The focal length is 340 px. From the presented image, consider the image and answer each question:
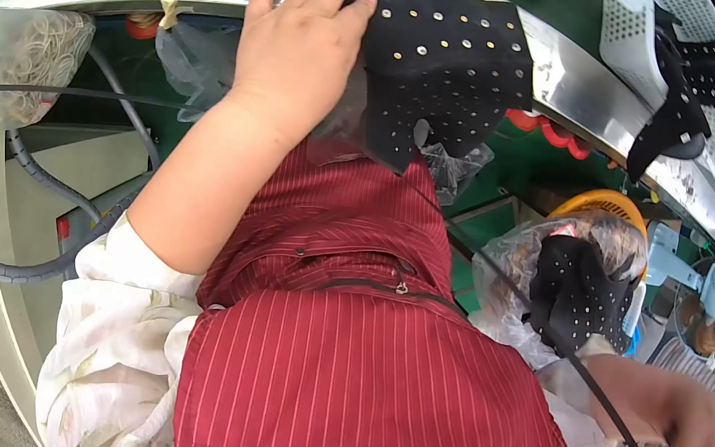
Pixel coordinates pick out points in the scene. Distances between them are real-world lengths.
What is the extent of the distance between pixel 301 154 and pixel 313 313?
1.201 ft

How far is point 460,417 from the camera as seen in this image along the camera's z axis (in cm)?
16.2

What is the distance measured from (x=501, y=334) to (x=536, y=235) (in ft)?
0.572

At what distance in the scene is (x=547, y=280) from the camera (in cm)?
53.2

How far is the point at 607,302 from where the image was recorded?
442mm

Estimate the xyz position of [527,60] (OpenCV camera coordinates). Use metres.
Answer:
(0.153, -0.142, 0.245)

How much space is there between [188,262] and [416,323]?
0.162 metres

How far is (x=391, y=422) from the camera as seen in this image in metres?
0.153

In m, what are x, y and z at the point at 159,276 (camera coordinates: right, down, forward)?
(-0.132, 0.036, 0.197)

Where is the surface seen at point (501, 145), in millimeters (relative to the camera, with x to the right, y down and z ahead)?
(498, -267, 1068)

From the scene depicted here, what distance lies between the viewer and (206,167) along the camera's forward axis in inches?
7.75

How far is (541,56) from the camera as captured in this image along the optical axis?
10.92 inches

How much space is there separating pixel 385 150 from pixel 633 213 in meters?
0.640

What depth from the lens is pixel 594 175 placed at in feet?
3.592

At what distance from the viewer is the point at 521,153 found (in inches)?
40.21

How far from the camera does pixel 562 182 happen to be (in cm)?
100.5
